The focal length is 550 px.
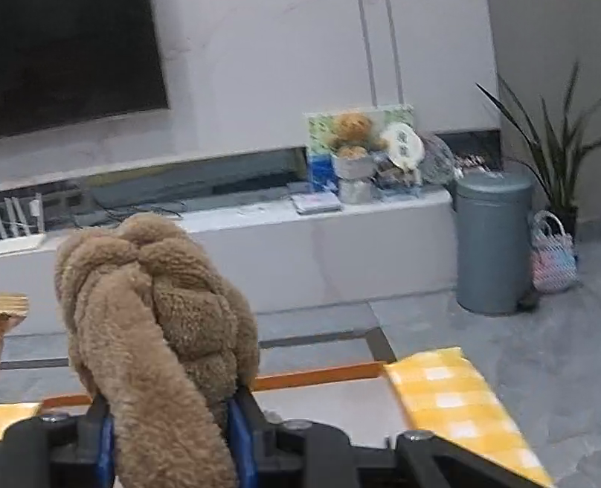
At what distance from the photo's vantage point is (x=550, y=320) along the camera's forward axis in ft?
5.149

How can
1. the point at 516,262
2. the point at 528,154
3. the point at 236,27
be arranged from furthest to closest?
the point at 528,154 > the point at 236,27 > the point at 516,262

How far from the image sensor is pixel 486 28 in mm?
1862

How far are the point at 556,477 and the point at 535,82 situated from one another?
4.853ft

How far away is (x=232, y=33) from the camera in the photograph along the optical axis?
1800mm

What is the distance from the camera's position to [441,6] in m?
1.830

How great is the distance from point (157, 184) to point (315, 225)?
0.601 meters

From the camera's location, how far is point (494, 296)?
164.7cm

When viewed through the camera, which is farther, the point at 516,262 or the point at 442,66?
the point at 442,66

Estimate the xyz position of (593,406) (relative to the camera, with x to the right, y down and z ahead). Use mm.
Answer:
(713, 363, 1153)

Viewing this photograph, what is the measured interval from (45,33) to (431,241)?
1.444 m

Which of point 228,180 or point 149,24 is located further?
point 228,180

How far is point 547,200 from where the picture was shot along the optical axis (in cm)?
193.4

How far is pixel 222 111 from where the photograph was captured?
6.164ft

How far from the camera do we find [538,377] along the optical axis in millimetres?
1312

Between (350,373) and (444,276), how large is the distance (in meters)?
1.462

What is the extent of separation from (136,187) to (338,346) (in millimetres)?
918

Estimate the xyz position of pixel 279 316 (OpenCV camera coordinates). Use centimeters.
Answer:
(-6.7, 23.4, 180.9)

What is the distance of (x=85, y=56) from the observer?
5.497 feet

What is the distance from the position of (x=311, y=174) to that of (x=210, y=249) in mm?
457

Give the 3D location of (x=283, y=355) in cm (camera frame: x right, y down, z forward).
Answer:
(-4.3, 31.3, 156.7)

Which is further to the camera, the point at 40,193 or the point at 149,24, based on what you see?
the point at 40,193

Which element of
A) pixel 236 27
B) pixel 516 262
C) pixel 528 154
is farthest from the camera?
pixel 528 154
